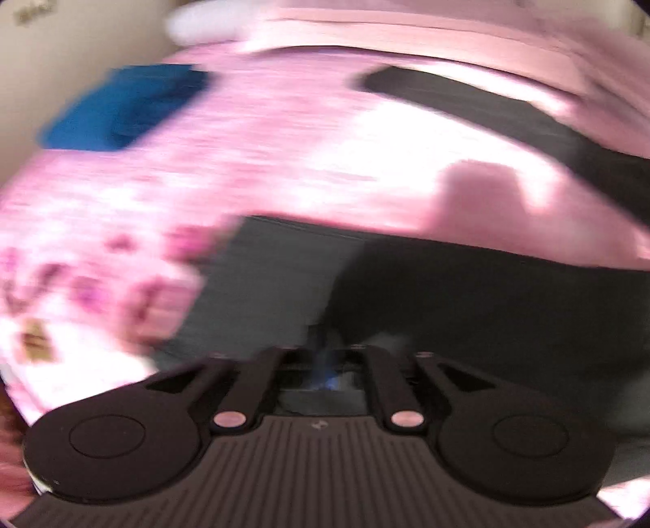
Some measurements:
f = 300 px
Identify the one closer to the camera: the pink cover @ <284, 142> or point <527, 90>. the pink cover @ <284, 142>
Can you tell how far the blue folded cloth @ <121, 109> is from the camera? 314 millimeters
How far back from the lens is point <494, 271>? 199 millimeters
